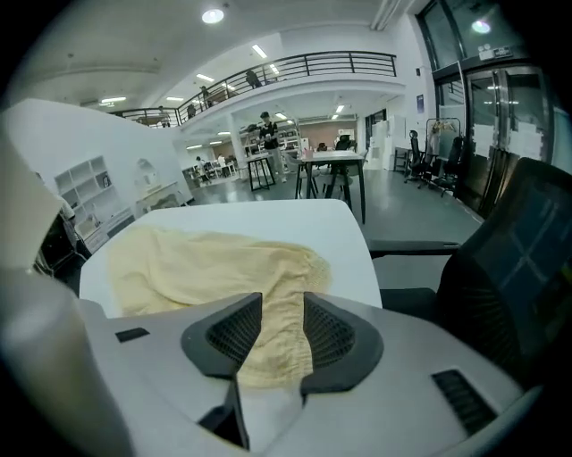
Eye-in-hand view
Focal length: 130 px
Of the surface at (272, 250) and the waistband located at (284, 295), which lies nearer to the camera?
the waistband located at (284, 295)

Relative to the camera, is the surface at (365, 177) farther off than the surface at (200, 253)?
yes

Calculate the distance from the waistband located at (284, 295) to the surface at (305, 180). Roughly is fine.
3.5m

